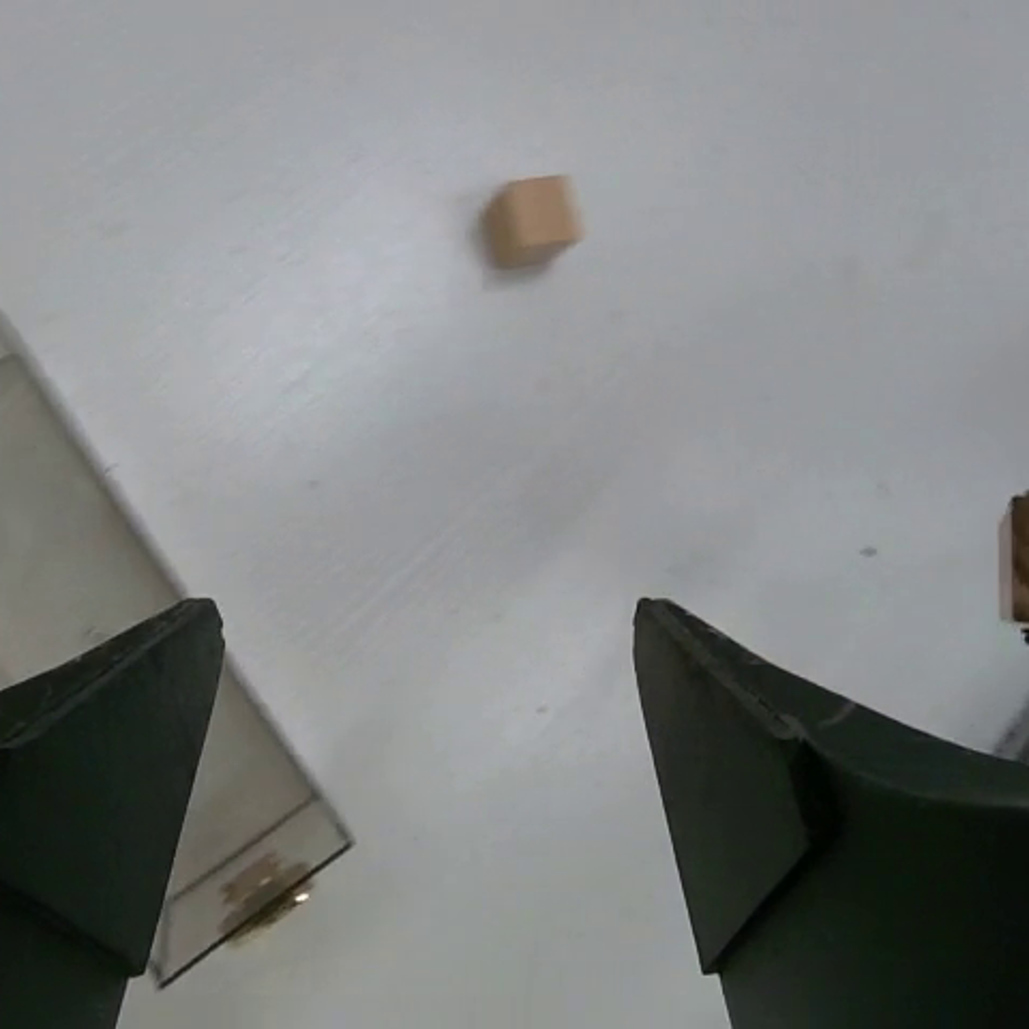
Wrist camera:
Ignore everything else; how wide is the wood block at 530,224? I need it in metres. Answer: 0.042 m.
